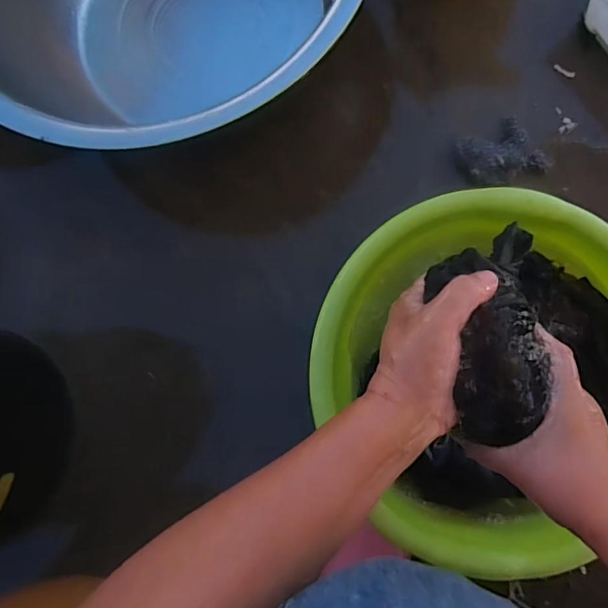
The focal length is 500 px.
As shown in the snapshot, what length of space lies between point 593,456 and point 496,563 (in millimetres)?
181

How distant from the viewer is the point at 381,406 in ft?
1.03

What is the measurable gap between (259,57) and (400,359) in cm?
56.5

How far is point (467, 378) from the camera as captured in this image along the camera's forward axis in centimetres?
31.8

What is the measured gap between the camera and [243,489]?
0.31 metres

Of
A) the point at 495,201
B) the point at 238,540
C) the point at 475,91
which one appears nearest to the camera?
the point at 238,540

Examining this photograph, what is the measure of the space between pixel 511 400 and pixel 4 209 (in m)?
0.86

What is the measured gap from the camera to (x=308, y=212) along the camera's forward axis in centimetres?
67.7

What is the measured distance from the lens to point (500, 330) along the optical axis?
318 millimetres

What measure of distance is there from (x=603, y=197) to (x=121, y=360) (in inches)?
25.73

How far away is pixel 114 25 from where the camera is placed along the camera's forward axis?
0.73 m

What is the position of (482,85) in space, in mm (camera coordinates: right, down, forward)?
(246, -300, 631)

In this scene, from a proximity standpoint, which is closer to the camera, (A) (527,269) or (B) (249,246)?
(A) (527,269)

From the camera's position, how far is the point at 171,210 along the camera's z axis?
0.70 m

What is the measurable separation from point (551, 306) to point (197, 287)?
449 millimetres

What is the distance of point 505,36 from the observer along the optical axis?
64.8 cm

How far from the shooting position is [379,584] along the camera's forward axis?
0.24 meters

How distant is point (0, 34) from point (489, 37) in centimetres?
61.5

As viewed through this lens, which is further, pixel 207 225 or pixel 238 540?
pixel 207 225

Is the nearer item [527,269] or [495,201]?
[495,201]

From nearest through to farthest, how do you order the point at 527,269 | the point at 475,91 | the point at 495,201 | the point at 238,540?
the point at 238,540 → the point at 495,201 → the point at 527,269 → the point at 475,91

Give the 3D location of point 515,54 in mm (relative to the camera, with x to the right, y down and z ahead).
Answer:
(297, -351, 636)

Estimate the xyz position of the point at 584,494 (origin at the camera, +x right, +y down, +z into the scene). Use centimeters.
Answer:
(18.0, 12.0, 30.0)
